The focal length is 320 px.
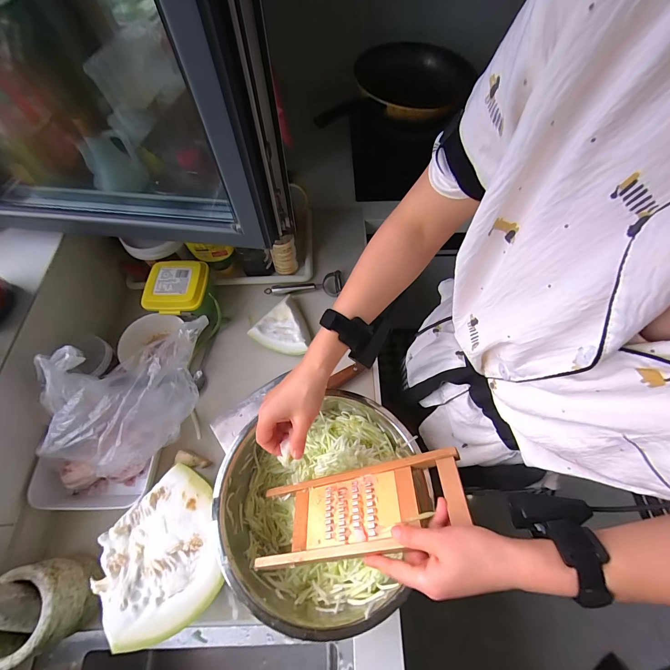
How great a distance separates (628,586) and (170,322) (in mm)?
729

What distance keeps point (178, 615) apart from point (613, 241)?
57.0cm

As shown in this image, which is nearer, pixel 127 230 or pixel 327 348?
pixel 327 348

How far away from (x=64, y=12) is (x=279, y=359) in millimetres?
728

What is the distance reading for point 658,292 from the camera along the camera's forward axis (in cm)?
16.3

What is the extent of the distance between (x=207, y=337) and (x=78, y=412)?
0.892 ft

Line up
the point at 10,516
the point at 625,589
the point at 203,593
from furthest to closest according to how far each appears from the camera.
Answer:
the point at 10,516 → the point at 203,593 → the point at 625,589

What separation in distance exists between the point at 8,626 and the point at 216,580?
246 millimetres

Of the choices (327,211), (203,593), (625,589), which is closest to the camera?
(625,589)

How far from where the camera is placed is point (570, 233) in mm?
201

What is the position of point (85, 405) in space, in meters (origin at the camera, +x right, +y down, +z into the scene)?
(-0.339, 0.096, 0.433)

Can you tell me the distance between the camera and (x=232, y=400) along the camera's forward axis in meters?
0.618

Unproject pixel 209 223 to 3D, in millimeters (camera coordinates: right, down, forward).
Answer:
(-194, -173, 494)

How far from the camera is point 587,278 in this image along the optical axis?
19.6 centimetres

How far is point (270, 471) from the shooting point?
521mm

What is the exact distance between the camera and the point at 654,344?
187 mm

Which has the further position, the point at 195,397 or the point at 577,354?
the point at 195,397

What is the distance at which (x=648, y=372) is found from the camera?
193mm

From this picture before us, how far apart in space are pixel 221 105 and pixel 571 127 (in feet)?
1.069

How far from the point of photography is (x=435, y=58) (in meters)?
0.882

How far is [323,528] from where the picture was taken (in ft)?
1.287

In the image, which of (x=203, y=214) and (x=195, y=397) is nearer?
(x=203, y=214)

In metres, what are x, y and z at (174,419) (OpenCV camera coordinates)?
(-0.265, 0.139, 0.524)
